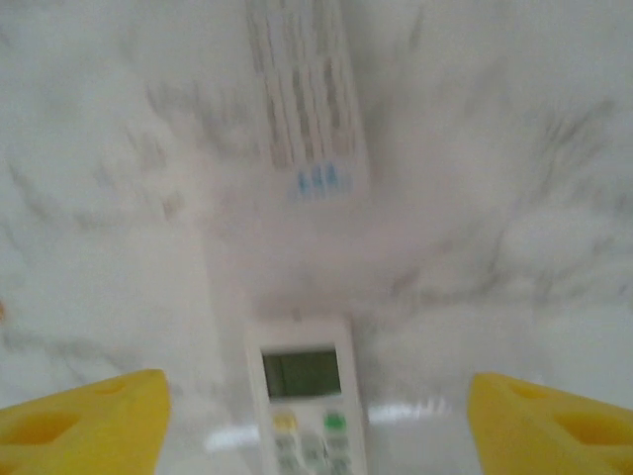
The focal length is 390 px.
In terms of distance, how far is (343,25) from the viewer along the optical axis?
0.189 m

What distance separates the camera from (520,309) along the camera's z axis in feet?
0.612

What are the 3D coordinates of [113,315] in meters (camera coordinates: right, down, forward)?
(-0.120, 0.044, 0.229)

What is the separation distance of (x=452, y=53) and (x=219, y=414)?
0.226 metres

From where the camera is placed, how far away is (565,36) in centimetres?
17.2

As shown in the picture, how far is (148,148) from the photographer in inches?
8.45

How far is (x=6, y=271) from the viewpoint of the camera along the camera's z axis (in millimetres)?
241

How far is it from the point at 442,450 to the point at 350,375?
2.60 inches

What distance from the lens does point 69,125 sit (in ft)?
0.731

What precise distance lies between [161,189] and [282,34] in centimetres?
10.4

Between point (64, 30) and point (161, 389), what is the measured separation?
0.226 metres

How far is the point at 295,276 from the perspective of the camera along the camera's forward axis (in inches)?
8.10

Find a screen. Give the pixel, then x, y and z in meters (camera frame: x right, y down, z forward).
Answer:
(305, 392), at (-0.006, 0.076, 0.194)

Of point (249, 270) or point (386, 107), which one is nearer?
point (386, 107)

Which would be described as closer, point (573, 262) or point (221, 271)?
point (573, 262)

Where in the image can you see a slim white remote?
[302,88]

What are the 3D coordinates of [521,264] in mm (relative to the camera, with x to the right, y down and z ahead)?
(98, 11, 184)

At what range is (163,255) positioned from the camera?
21.9 centimetres
